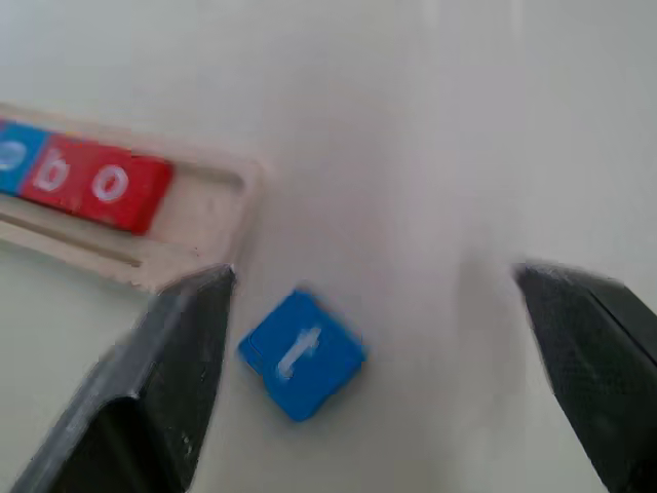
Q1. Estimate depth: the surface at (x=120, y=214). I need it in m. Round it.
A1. 0.15 metres

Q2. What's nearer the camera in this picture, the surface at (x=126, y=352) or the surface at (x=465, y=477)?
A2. the surface at (x=126, y=352)

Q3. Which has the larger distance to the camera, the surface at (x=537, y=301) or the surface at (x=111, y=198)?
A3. the surface at (x=111, y=198)

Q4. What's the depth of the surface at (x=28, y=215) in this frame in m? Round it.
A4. 0.16 metres

